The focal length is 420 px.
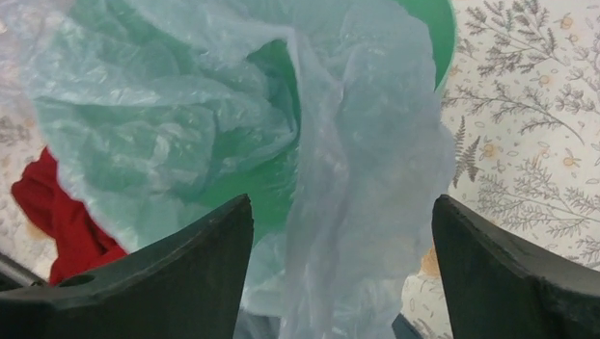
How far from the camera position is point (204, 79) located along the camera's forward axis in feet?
0.894

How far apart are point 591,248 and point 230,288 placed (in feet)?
1.307

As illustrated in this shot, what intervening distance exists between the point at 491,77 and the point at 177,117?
330 millimetres

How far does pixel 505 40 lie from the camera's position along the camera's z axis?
0.425 meters

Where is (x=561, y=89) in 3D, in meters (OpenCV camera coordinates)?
(0.272, -0.083, 0.403)

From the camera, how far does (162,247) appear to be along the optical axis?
10.0cm

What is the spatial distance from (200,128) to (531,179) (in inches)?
12.89

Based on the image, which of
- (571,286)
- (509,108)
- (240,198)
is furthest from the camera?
(509,108)

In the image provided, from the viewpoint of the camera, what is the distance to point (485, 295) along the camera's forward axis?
9.0 centimetres

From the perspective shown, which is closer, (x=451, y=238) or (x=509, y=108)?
(x=451, y=238)

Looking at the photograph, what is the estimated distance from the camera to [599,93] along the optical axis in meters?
0.391

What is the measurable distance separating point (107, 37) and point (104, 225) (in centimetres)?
11.1

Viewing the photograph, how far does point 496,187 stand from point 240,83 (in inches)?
11.21

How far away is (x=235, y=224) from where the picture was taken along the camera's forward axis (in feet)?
0.420

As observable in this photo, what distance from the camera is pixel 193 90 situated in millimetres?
262

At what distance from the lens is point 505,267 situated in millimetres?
78

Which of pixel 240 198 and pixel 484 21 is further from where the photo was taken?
pixel 484 21

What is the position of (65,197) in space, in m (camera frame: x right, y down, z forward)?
(-0.264, 0.032, 0.501)

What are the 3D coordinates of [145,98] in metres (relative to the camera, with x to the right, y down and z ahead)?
(-0.089, -0.041, 0.249)

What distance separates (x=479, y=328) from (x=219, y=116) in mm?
221

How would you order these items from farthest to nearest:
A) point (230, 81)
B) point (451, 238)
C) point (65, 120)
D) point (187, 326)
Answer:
point (230, 81)
point (65, 120)
point (451, 238)
point (187, 326)

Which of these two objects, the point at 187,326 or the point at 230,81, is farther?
the point at 230,81

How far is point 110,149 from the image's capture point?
0.248 metres
